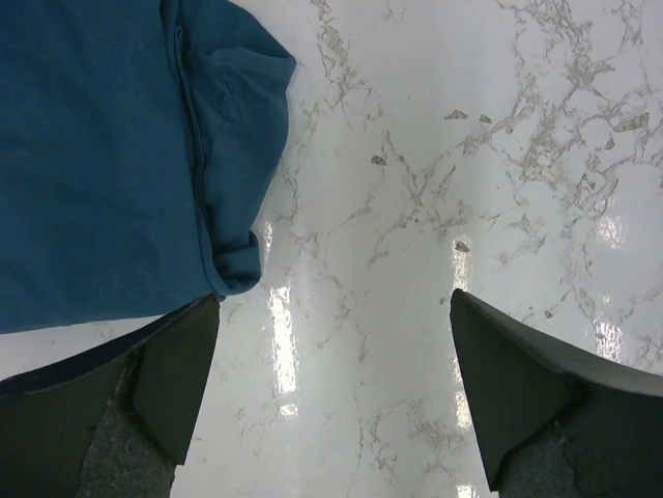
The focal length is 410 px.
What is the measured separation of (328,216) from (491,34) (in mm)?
166

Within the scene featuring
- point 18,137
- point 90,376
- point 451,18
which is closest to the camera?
point 90,376

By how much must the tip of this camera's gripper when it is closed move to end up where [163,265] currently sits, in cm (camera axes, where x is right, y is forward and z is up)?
(-10.3, 9.5, 1.0)

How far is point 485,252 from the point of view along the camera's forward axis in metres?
0.290

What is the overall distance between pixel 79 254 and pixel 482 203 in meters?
0.267

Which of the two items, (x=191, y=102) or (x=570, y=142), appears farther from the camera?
(x=570, y=142)

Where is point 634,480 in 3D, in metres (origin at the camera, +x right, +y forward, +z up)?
(0.045, 0.061, -0.035)

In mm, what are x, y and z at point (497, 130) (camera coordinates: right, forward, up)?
(112, 281, 84)

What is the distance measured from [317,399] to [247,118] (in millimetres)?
201

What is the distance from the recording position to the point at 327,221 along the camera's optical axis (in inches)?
11.18

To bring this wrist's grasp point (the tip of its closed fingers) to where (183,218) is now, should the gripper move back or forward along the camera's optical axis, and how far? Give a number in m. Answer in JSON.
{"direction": "forward", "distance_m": 0.090}

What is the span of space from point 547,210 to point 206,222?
0.235 metres

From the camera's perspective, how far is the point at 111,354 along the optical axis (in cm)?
8.9

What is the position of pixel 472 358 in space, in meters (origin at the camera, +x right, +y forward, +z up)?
(0.042, 0.126, -0.034)

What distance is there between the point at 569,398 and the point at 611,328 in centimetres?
27.8

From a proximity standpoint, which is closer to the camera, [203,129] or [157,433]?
[157,433]

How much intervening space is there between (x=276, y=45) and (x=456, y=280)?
0.202 meters

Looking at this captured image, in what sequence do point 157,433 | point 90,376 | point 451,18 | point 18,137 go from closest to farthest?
point 90,376 < point 157,433 < point 18,137 < point 451,18

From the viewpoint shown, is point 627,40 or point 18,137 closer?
point 18,137

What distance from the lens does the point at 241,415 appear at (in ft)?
0.973

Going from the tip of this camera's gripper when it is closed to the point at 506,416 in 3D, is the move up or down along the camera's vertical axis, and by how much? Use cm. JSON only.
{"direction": "down", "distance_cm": 2.3}

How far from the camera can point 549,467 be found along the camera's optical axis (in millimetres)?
80

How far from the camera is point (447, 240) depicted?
0.945 ft

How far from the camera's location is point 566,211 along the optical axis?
11.36 inches

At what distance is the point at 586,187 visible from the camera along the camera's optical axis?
287 mm

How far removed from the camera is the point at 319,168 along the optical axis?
0.280 meters

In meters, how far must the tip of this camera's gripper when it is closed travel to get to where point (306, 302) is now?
0.143
